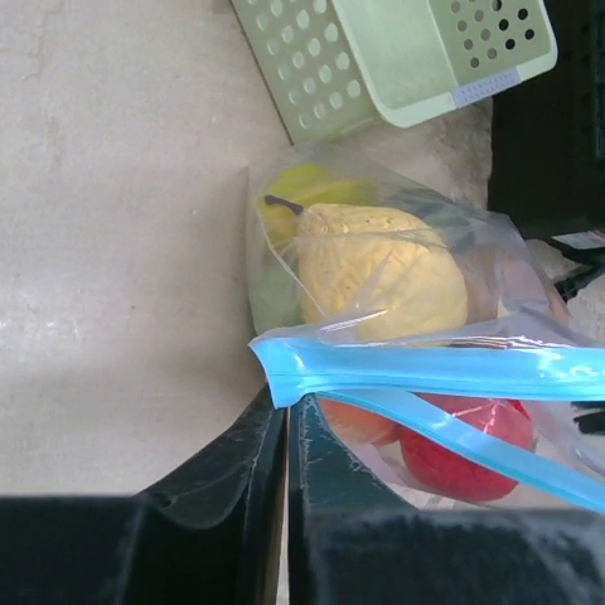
Q: Work out the vector from the gripper's fingertips to the blue zip strip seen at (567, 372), giving x, y, z in cm along the camera axes x forward, y left, z up.
A: (-0.4, -7.4, 0.6)
